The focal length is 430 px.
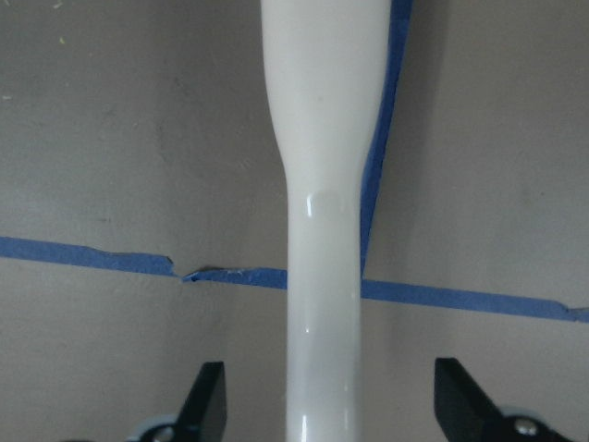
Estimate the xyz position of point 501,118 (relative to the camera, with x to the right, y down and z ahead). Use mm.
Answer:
(89, -44, 183)

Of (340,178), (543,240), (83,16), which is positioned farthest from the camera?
(543,240)

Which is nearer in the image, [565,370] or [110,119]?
[110,119]

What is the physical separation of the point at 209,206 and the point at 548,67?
156 millimetres

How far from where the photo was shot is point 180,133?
7.20 inches

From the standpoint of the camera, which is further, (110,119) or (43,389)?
(43,389)

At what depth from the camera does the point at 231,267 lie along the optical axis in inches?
7.86

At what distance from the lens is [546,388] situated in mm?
221

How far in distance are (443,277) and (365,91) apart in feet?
0.36

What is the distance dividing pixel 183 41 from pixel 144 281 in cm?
10.8

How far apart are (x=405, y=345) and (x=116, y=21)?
194mm

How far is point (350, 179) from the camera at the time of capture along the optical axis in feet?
0.43

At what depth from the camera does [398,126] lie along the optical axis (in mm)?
183

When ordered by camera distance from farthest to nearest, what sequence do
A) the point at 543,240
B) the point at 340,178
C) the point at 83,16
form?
1. the point at 543,240
2. the point at 83,16
3. the point at 340,178

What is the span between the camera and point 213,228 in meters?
0.19

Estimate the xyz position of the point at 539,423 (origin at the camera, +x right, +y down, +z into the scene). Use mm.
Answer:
(60, 50, 105)

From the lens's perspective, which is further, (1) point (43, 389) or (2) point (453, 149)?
(1) point (43, 389)

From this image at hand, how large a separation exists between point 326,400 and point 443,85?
5.22 inches

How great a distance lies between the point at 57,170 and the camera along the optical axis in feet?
0.61

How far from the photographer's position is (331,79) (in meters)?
0.12

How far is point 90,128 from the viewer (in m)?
0.18

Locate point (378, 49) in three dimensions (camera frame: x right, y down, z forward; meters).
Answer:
(0.025, -0.051, 0.127)

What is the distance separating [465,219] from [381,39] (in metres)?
0.10
